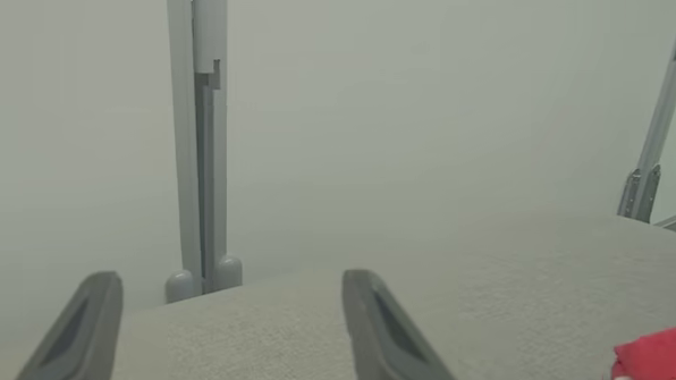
- What distance is pixel (x=87, y=311) from the camera at?
- 8.4 centimetres
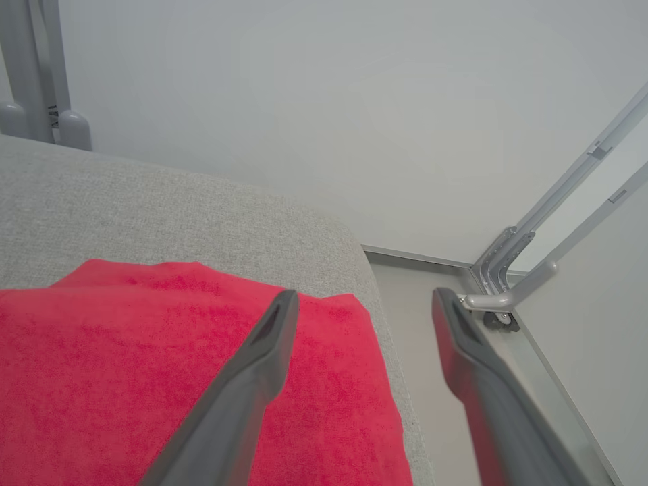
- What distance is pixel (x=584, y=260) from the camera at?
- 63.1 centimetres
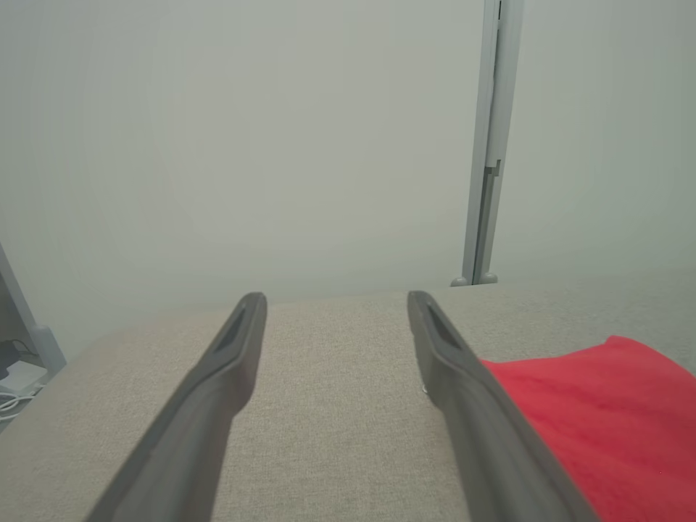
- What distance is pixel (x=459, y=52) from the camera at?
- 67.8 centimetres
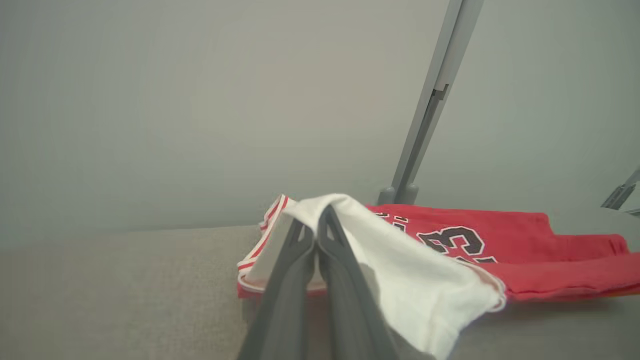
- What distance is pixel (x=204, y=237) from the camera at?
- 27.5 centimetres
